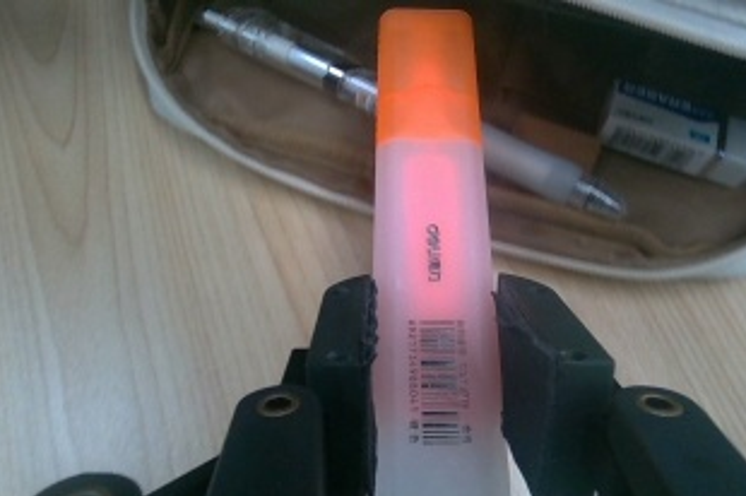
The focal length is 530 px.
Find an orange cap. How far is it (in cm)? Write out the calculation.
Pixel: (427, 104)
Edge pixels: (379, 75), (475, 75)
Size in pixels = 475 − 379 = 96 px
True size ≈ 1.9 cm
Distance = focal length × true size ÷ size in pixels = 530 × 1.9 ÷ 96 = 10.5 cm
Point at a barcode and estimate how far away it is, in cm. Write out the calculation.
Pixel: (441, 427)
Edge pixels: (440, 321), (440, 444)
Size in pixels = 444 − 321 = 123 px
True size ≈ 1.8 cm
Distance = focal length × true size ÷ size in pixels = 530 × 1.8 ÷ 123 = 7.8 cm
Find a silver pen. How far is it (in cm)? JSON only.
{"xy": [263, 37], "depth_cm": 17.1}
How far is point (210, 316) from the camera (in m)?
0.15
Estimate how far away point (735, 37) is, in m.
0.10
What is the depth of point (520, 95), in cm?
17.0
